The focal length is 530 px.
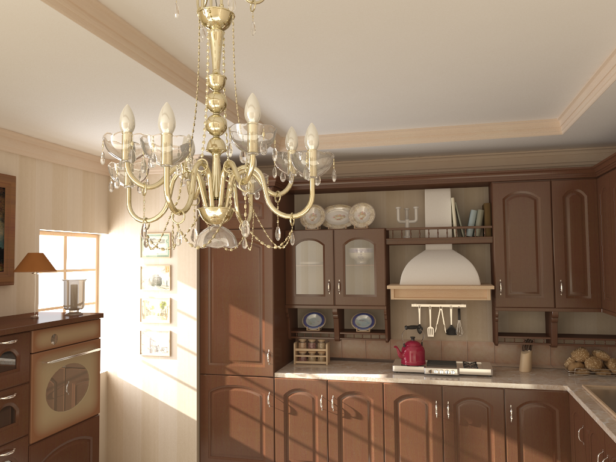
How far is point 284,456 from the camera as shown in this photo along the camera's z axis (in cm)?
393

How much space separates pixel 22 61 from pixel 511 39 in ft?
6.66

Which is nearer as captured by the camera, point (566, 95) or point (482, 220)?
point (566, 95)

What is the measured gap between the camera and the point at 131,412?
422 centimetres

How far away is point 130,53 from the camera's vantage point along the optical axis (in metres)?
2.13

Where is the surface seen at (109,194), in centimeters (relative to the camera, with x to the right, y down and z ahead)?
(-162, -30, 436)

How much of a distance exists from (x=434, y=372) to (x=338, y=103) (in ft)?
6.63

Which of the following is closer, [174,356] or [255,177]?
[255,177]

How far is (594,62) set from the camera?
100.0 inches

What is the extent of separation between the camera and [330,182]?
4229 mm

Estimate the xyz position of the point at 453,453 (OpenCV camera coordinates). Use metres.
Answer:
(0.99, 1.52, 3.64)

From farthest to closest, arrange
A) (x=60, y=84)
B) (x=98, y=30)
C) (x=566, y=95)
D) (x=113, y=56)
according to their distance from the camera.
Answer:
(x=566, y=95)
(x=60, y=84)
(x=113, y=56)
(x=98, y=30)

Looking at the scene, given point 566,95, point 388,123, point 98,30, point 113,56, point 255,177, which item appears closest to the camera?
point 255,177

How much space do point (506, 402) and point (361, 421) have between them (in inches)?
39.3

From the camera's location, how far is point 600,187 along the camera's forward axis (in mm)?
3701

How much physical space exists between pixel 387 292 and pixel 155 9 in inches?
112

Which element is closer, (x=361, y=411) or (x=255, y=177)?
(x=255, y=177)

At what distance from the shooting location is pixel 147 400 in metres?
4.18

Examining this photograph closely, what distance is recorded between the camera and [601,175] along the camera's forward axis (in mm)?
3700

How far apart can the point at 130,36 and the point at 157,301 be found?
2.52m

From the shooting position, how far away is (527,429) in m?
3.53

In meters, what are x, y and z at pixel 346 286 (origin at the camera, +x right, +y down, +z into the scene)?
(0.30, 0.44, 4.19)

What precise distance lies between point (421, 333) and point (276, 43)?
281 cm
